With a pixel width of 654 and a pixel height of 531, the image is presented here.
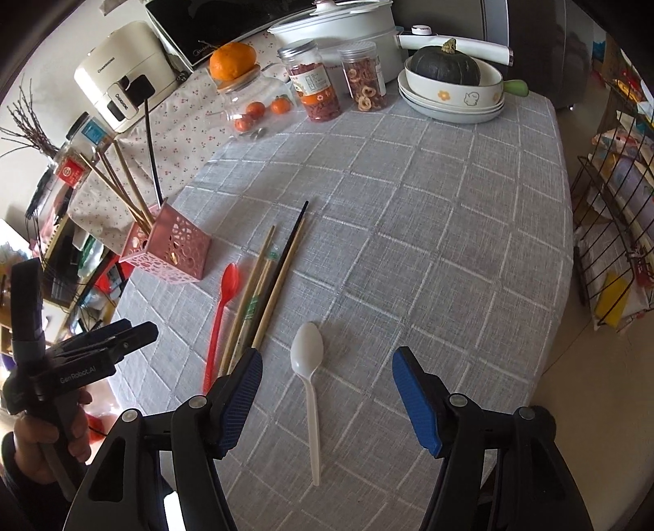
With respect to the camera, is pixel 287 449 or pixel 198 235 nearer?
pixel 287 449

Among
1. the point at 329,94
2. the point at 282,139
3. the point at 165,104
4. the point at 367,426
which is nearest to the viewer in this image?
the point at 367,426

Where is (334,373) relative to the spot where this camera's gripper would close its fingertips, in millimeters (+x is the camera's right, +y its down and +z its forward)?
(4, 42, 93)

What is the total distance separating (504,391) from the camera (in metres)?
0.167

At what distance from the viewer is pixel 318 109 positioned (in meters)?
0.330

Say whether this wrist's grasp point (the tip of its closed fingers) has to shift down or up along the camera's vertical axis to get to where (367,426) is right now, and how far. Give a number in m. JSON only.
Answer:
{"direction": "down", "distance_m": 0.086}

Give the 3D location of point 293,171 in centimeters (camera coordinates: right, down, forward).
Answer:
(-5.0, -16.4, 32.7)

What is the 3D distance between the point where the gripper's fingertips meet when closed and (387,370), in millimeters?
101

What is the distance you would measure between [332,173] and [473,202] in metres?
0.179

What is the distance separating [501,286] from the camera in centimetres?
20.0

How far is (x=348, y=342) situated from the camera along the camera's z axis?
0.229 m

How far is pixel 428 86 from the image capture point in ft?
0.775

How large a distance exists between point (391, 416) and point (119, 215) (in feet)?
2.782

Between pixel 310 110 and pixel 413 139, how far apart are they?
0.578 ft

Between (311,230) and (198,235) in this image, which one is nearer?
(311,230)

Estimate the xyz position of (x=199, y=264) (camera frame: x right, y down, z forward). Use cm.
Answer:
(-17.5, -3.2, 30.9)

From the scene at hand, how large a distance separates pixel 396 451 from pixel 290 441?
0.100 m

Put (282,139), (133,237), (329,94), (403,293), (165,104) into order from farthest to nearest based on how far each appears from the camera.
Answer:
(165,104) → (282,139) → (329,94) → (133,237) → (403,293)

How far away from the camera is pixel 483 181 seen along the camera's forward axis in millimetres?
238

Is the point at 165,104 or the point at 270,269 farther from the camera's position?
the point at 165,104

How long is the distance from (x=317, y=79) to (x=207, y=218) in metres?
0.272

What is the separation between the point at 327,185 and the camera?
0.987 feet

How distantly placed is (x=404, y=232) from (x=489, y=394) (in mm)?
180

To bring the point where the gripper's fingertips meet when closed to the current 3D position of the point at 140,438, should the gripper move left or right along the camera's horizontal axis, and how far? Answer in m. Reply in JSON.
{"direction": "left", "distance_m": 0.059}

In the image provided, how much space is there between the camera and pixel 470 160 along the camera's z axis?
0.252 meters

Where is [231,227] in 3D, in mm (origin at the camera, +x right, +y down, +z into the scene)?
(-135, -83, 324)

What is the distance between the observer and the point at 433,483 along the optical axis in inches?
6.19
